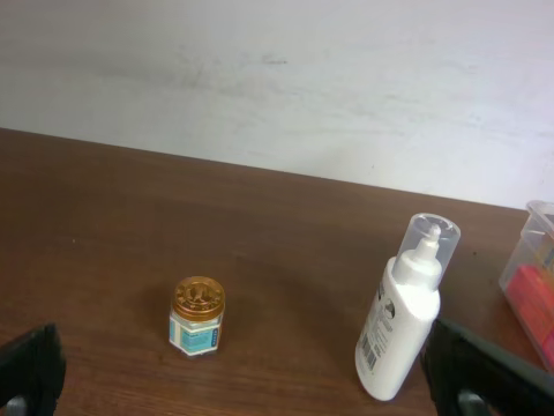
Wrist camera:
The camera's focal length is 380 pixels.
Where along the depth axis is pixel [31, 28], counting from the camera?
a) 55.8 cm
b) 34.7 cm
a
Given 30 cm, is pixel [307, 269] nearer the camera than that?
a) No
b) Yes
a
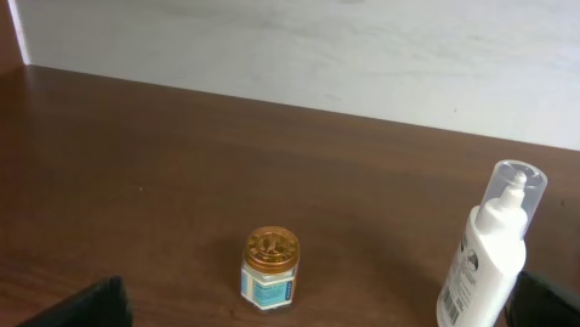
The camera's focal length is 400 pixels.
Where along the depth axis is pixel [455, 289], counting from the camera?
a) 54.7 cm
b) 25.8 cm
b
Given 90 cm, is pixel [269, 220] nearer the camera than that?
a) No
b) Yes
b
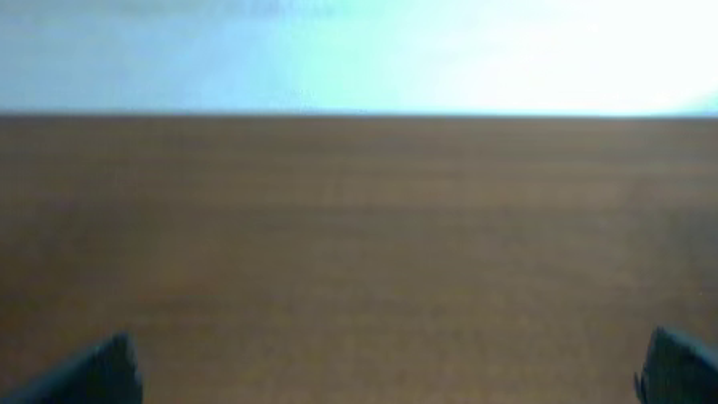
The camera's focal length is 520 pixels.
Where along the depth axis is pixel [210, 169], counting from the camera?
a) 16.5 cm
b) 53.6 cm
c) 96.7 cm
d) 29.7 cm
b
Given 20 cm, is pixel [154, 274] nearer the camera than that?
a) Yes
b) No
b
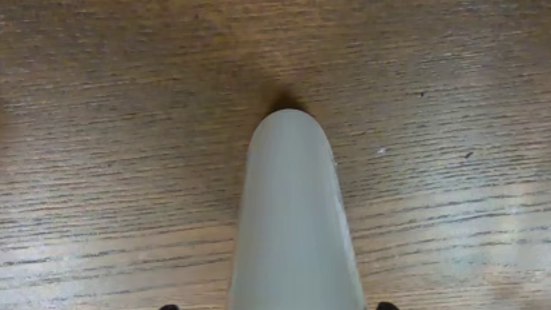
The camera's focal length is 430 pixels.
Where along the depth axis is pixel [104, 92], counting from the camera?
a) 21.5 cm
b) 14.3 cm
b
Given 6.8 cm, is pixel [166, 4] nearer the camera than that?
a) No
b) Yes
a
